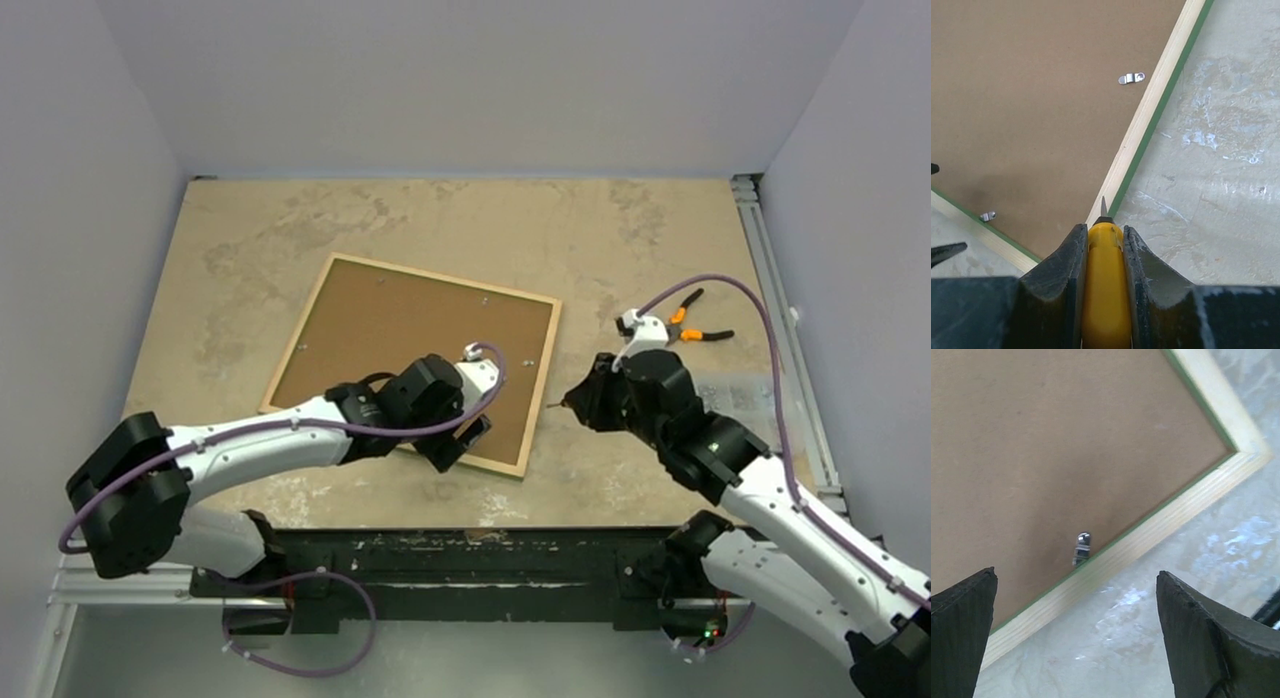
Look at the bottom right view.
gap between jaw tips and the small metal clip located at 1082,548? Tell me briefly.

Right now, the small metal clip located at 1082,548 is 1.6 inches from the gripper tips.

